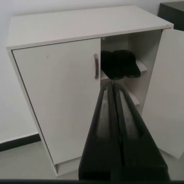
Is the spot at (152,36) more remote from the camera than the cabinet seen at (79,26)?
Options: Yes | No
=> Yes
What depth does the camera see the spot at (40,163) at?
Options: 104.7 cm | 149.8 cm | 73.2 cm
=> 104.7 cm
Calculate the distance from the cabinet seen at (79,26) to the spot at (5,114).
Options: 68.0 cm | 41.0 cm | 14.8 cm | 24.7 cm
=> 68.0 cm
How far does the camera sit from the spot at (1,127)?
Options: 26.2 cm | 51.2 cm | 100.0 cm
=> 100.0 cm
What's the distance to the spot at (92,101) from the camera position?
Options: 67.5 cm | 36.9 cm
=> 67.5 cm
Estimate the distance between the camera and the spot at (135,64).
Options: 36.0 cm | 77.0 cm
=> 77.0 cm
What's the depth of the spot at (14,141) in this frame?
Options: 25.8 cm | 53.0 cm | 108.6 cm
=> 108.6 cm
